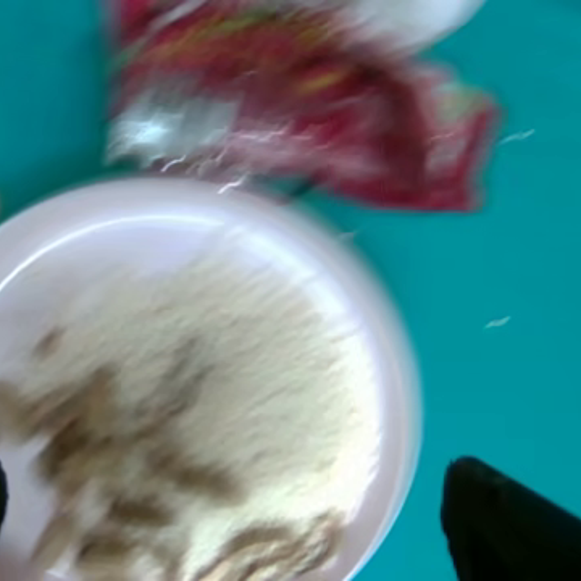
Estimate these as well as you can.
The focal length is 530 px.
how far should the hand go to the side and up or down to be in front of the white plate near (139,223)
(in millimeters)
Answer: left by 30 millimetres, then up by 13 millimetres
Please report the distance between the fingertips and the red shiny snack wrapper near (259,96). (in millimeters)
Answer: approx. 126 millimetres
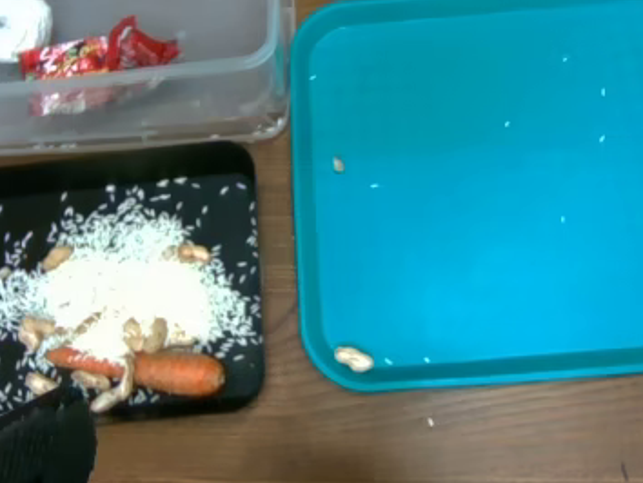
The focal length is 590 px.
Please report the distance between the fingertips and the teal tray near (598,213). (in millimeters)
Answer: approx. 376 millimetres
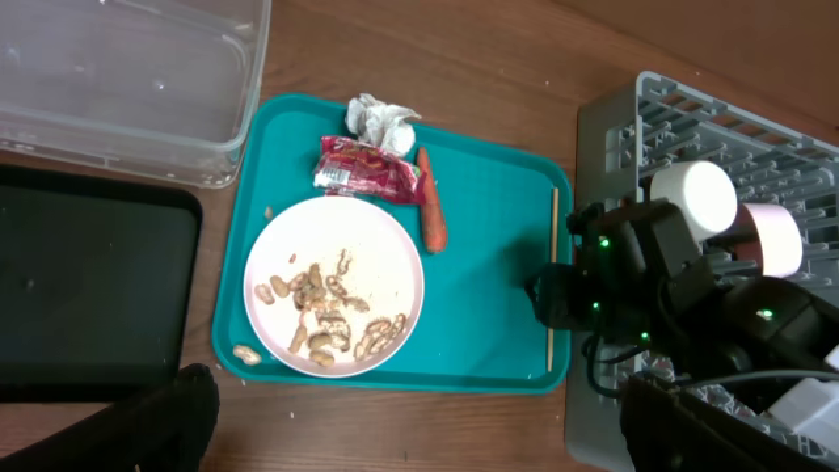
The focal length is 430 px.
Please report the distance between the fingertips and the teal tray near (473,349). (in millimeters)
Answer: approx. 427 millimetres
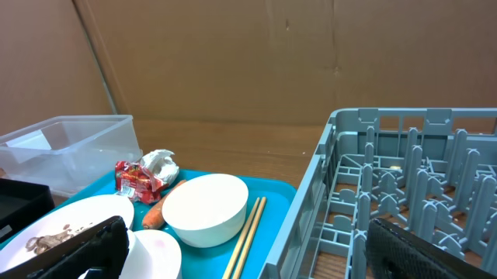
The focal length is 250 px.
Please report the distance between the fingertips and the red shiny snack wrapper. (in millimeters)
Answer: approx. 414 millimetres
